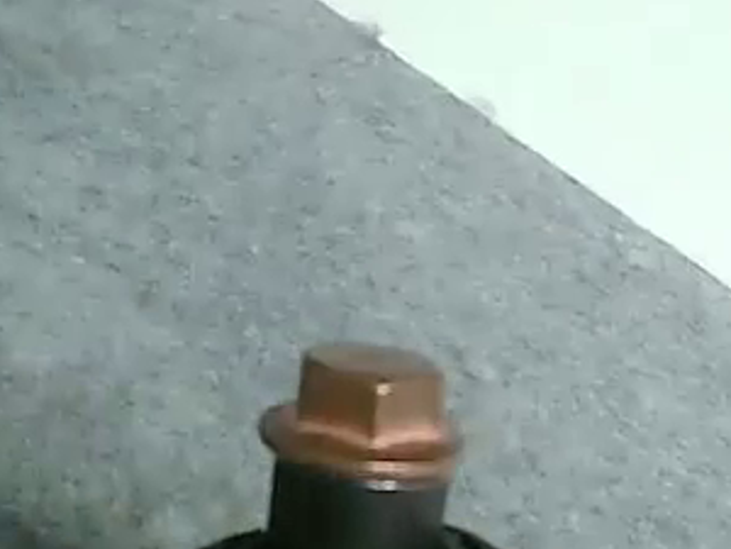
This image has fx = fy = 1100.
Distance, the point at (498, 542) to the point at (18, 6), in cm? around 25.5 centimeters
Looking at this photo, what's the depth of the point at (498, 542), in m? around 0.288 meters
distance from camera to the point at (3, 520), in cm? around 23.4 centimeters
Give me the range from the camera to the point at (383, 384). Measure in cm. around 11.2 centimeters
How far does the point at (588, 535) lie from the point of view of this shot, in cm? around 30.4 centimeters
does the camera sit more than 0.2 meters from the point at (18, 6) yes
